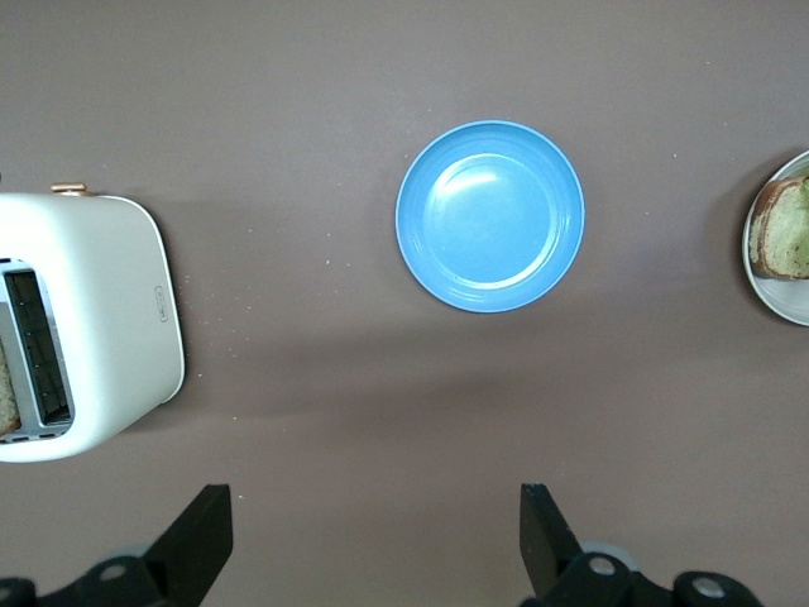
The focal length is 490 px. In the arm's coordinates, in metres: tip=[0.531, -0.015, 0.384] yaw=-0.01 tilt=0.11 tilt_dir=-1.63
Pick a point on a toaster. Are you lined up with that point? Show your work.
Toaster: at (91, 353)
Where the gripper would land: (400, 295)
Error right in the picture ≈ -0.248 m
Error up in the picture ≈ -0.014 m
Picture right, in the arm's axes = (cos(yaw), sin(yaw)) = (cos(-0.01), sin(-0.01)) = (1.000, -0.010)
Picture up, in the arm's axes = (-sin(yaw), cos(yaw)) = (0.010, 1.000)
Move = error right * picture right + error up * picture up = -0.248 * (1.000, -0.010) + (-0.014) * (0.010, 1.000) = (-0.248, -0.012) m
Goal = tip + move = (0.531, -0.015) + (-0.248, -0.012) = (0.283, -0.027) m
Distance to move = sqrt((-0.248)^2 + (-0.012)^2) = 0.248 m
Lined up (within 0.02 m)? 0.248 >= 0.02, so no
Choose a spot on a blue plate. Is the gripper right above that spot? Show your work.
Blue plate: at (489, 208)
Where the gripper would land: (400, 295)
Error right in the picture ≈ 0.098 m
Error up in the picture ≈ 0.093 m
Picture right, in the arm's axes = (cos(yaw), sin(yaw)) = (cos(-0.01), sin(-0.01)) = (1.000, -0.010)
Picture up, in the arm's axes = (-sin(yaw), cos(yaw)) = (0.010, 1.000)
Move = error right * picture right + error up * picture up = 0.098 * (1.000, -0.010) + 0.093 * (0.010, 1.000) = (0.099, 0.092) m
Goal = tip + move = (0.531, -0.015) + (0.099, 0.092) = (0.630, 0.077) m
Distance to move = sqrt(0.099^2 + 0.092^2) = 0.135 m
Lined up (within 0.02 m)? 0.135 >= 0.02, so no
